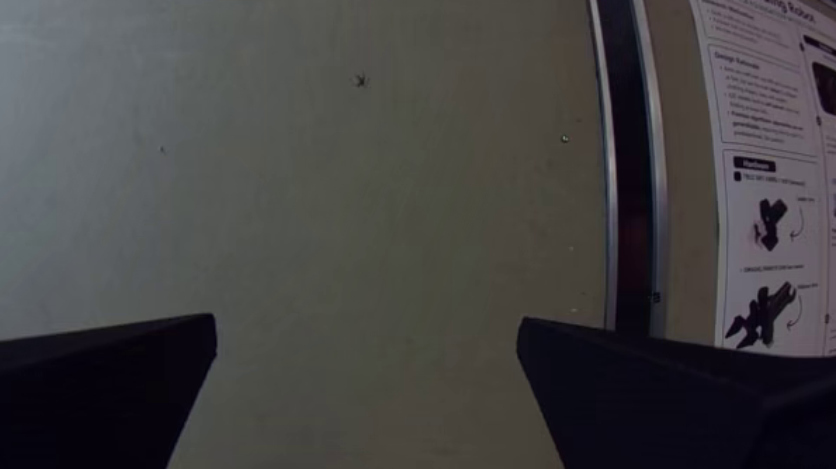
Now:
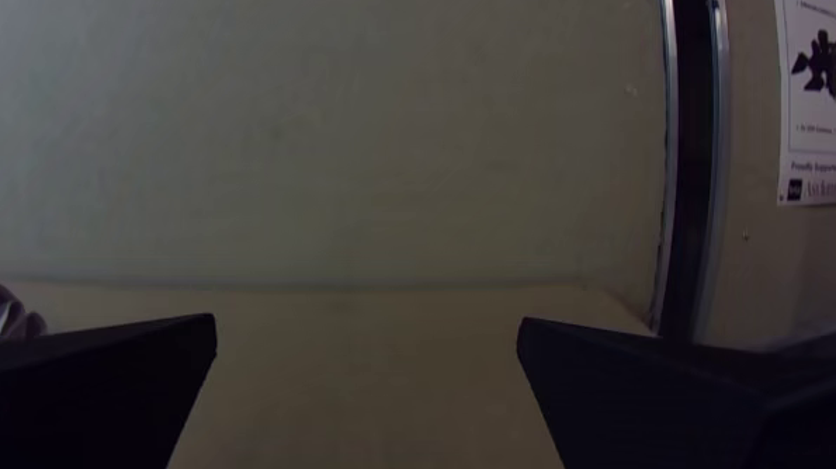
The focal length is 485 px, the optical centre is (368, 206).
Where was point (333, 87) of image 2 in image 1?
[311, 385]
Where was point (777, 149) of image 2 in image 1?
hidden
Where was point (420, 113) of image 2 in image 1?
[383, 409]
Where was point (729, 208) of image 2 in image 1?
hidden
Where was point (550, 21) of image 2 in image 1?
[501, 332]
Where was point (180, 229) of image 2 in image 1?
out of view
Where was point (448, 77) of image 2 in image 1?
[409, 382]
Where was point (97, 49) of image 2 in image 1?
[105, 308]
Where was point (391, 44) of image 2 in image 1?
[362, 353]
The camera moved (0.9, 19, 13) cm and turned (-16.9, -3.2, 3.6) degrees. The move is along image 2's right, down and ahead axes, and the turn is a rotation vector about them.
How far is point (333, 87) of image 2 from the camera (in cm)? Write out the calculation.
Match in image 1: (311, 385)
Lens distortion: too large to triangulate
Estimated depth ≈ 54.3 cm
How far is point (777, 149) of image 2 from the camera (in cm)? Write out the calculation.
Match in image 1: hidden, so can't triangulate
Estimated depth ≈ 50.9 cm
